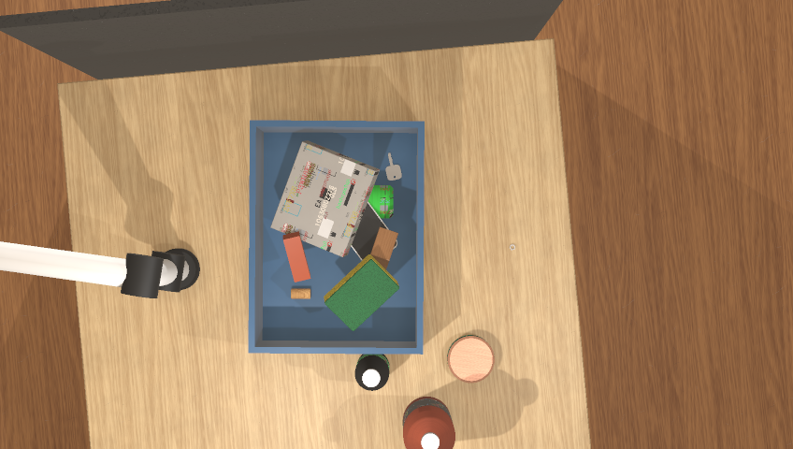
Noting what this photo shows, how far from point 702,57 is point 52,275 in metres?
1.763

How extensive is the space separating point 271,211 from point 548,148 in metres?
0.517

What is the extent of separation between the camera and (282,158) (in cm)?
301.2

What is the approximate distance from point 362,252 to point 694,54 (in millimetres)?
1185

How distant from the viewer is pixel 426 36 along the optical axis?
10.744 ft

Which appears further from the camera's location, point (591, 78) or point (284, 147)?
point (591, 78)

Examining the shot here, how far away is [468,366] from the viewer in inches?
117.30

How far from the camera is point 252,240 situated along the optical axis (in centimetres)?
284.5

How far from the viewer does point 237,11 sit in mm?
2675

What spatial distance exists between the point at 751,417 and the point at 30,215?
5.579ft

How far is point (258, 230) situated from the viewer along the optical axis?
2.911 m

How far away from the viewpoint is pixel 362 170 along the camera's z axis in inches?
112.50

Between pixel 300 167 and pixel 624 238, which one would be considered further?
pixel 624 238

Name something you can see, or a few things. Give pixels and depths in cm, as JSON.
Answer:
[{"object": "block", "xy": [296, 256], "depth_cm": 288.4}, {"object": "key", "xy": [393, 170], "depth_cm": 300.9}]

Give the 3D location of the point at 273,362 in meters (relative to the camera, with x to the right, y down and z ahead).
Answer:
(-0.224, 0.251, 3.014)

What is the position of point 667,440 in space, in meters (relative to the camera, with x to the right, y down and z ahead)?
(0.615, 0.489, 3.763)

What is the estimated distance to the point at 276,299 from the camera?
3012 mm

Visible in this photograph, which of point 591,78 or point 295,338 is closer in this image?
point 295,338
